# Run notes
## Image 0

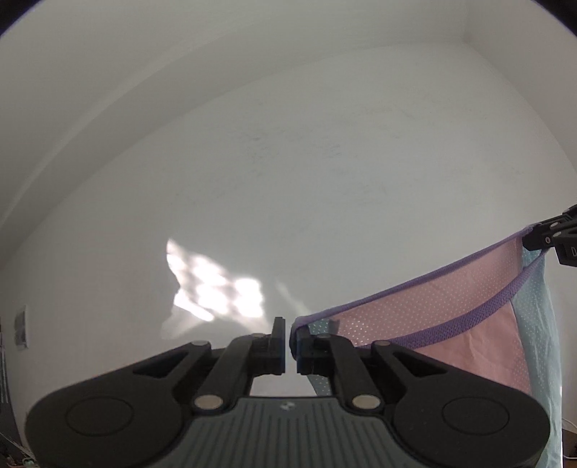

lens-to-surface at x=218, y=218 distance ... 95.6 centimetres
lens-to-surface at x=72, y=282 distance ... 113.1 centimetres
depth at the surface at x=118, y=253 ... 106.2 centimetres
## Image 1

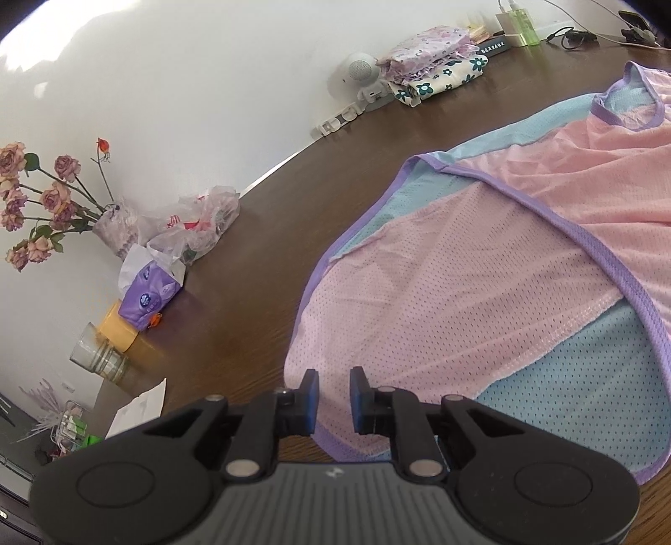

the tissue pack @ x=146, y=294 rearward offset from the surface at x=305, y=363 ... 29.5 centimetres
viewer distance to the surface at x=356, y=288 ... 22.0 centimetres
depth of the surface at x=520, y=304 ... 13.7 centimetres
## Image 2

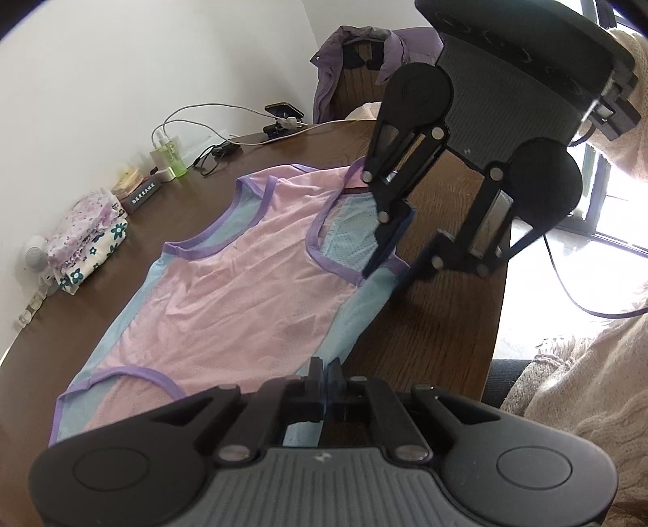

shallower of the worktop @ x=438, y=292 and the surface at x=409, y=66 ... the surface at x=409, y=66
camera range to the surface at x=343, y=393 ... 10.9 centimetres
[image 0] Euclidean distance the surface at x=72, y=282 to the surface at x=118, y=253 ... 44.8 centimetres
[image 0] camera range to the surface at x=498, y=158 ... 73.9 centimetres
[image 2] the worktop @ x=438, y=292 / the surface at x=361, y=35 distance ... 90.0 centimetres
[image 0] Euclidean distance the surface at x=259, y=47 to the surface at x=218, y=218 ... 82.7 centimetres
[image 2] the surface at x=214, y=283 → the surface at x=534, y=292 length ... 113.0 centimetres
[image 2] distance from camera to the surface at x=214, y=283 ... 27.2 centimetres
